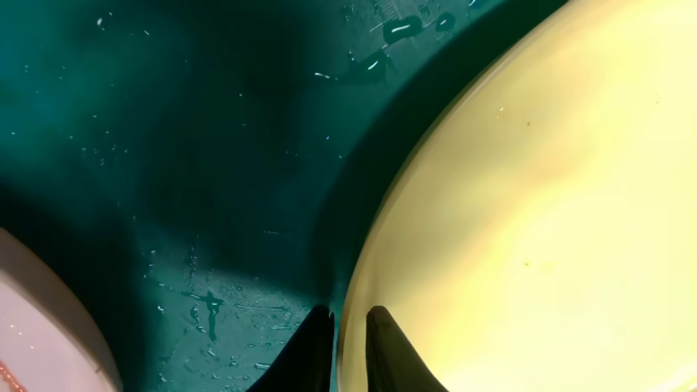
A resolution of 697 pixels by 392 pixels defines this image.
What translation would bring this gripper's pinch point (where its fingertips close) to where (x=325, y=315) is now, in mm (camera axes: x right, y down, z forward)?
(-5, -5, -9)

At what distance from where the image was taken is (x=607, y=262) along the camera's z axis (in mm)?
116

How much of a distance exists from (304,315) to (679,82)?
0.392 ft

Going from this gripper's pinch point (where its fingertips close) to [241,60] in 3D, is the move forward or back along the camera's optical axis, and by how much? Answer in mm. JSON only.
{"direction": "back", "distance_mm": 23}

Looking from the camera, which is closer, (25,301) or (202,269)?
(25,301)

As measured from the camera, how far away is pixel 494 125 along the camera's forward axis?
0.088m

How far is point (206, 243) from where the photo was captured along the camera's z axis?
0.087 metres

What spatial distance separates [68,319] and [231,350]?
0.042 m

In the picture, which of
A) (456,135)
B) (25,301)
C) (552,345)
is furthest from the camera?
(552,345)

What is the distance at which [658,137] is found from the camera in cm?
10.0

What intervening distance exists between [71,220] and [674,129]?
0.158m

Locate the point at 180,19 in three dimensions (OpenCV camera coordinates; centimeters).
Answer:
(-3.3, -3.5, 6.8)

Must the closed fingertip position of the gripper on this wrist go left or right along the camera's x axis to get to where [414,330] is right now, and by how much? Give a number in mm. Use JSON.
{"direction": "right", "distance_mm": 21}

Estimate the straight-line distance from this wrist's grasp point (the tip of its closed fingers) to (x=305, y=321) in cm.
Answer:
1.7

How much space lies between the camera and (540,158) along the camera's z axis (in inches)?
3.73

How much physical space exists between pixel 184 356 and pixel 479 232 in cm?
9.1

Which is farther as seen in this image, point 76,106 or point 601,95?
point 601,95

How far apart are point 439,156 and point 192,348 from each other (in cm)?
8.6

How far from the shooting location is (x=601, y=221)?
108 millimetres

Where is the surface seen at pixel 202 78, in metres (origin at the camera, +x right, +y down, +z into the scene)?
(-0.031, -0.024, 0.073)

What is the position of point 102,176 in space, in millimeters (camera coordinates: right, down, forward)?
(-54, -4, 77)

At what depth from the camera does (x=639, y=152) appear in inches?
3.96

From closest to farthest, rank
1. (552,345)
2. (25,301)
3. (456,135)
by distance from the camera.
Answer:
(25,301), (456,135), (552,345)

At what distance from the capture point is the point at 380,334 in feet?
0.246

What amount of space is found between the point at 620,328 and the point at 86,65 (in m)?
0.182

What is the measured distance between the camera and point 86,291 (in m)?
0.087
